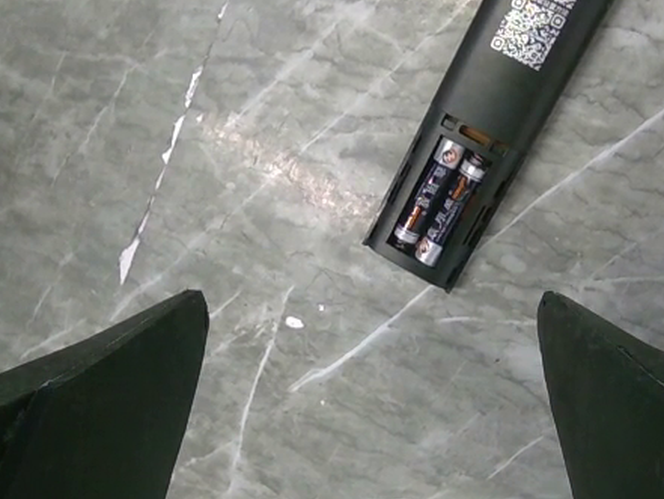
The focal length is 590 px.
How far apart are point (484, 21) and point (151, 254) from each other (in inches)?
7.06

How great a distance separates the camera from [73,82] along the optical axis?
27.9 cm

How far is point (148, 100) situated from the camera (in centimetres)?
26.7

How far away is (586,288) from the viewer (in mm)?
216

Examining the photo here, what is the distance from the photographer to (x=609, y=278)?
213 millimetres

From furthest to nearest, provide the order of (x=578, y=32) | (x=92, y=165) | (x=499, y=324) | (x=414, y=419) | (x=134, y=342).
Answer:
(x=92, y=165), (x=414, y=419), (x=499, y=324), (x=578, y=32), (x=134, y=342)

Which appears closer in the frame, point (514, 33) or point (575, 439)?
point (575, 439)

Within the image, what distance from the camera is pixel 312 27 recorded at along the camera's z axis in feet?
0.765

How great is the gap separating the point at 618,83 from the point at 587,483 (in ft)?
0.477

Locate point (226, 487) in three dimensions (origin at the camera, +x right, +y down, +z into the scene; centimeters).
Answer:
(-5.1, 11.6, 29.7)

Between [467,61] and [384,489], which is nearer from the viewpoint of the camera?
[467,61]

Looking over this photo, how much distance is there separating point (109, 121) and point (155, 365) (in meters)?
0.185

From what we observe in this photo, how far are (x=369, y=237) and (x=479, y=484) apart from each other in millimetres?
116

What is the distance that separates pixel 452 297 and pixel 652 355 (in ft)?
0.459

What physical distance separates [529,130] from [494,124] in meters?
0.012

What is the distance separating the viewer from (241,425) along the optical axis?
28.6cm

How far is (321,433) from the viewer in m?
0.271

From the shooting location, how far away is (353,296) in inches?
9.91

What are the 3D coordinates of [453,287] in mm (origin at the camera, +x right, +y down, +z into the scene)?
(49, 15, 235)

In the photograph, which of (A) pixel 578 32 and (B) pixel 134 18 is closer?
(A) pixel 578 32

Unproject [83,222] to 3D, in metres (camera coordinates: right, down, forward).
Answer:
(-0.118, -0.013, 0.294)

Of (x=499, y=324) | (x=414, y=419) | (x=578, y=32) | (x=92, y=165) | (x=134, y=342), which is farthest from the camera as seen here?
(x=92, y=165)

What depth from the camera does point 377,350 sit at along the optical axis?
25.3 centimetres
